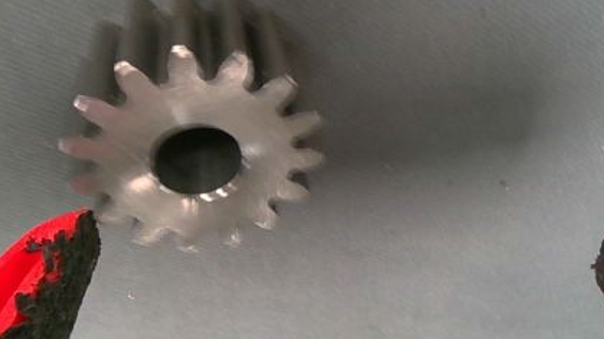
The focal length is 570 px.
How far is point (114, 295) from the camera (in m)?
0.146
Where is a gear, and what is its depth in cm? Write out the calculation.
Pixel: (195, 152)
Opposite edges: (155, 241), (243, 15)
Apparent size = sqrt((243 - 155)**2 + (241 - 15)**2) = 243 px
Physical size ~ 4.3 cm
Distance from the camera = focal length * physical size / apparent size = 570 * 4.3 / 243 = 10.1 cm
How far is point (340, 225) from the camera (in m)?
0.145
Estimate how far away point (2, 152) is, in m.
0.115
